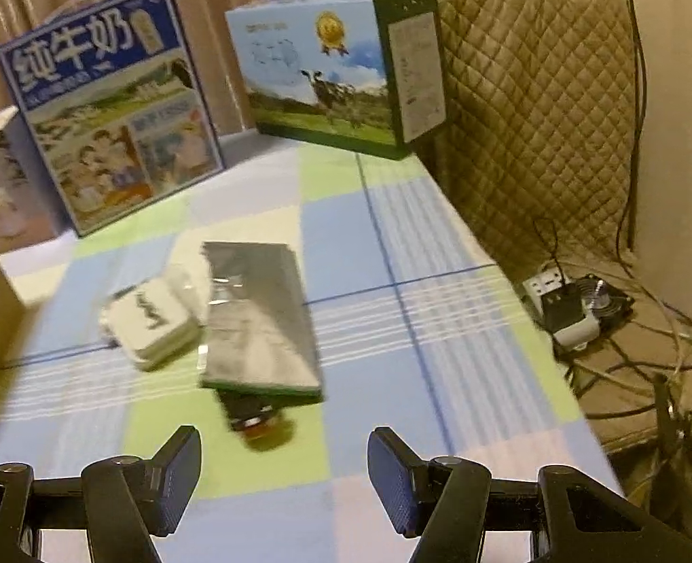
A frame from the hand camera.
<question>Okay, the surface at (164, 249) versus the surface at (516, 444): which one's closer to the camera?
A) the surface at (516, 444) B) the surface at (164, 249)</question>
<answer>A) the surface at (516, 444)</answer>
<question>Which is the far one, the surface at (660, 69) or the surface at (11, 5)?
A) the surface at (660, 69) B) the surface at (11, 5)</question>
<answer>B) the surface at (11, 5)</answer>
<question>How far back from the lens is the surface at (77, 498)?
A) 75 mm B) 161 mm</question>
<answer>A) 75 mm</answer>
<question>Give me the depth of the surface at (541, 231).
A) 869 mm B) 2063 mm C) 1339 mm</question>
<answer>A) 869 mm</answer>
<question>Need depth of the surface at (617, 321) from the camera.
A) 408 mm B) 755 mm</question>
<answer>B) 755 mm</answer>
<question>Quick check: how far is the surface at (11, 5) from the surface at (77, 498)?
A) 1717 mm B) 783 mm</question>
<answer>A) 1717 mm</answer>
